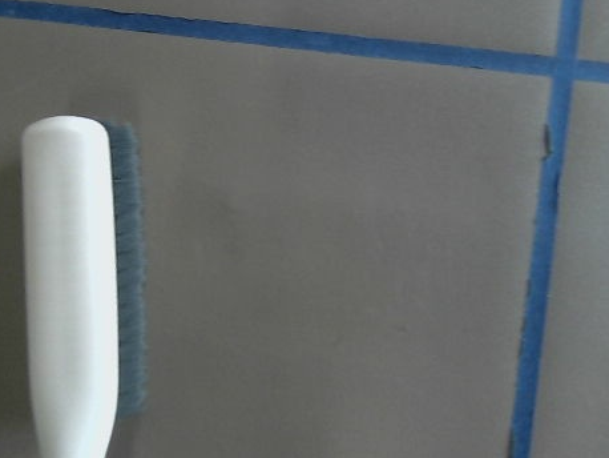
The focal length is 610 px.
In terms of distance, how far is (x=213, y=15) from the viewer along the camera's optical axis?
12.36 inches

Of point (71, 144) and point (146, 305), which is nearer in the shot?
point (71, 144)

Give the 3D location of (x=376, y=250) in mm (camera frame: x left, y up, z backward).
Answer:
(-36, -11, -311)

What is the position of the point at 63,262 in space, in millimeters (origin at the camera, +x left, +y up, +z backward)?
(107, -15, -267)

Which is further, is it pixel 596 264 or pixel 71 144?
pixel 596 264

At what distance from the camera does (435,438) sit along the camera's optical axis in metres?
0.310

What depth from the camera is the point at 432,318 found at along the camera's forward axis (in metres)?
0.310

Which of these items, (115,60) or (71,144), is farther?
(115,60)

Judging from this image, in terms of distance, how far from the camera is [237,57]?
1.029ft

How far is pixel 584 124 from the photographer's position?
0.308m

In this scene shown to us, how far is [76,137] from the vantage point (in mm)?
269

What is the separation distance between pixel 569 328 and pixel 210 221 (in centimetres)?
18.3

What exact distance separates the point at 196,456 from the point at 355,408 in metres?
0.085

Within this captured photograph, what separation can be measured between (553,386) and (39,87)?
30.2 centimetres

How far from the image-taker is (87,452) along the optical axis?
27.4 centimetres

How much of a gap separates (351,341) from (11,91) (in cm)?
22.3

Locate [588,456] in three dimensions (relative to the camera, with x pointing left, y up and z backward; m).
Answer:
(-0.135, -0.108, -0.308)

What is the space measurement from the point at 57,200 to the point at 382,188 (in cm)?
15.5

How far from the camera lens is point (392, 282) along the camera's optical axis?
31.1 cm

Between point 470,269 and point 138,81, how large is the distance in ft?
0.636

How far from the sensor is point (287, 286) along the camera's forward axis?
31.3 centimetres
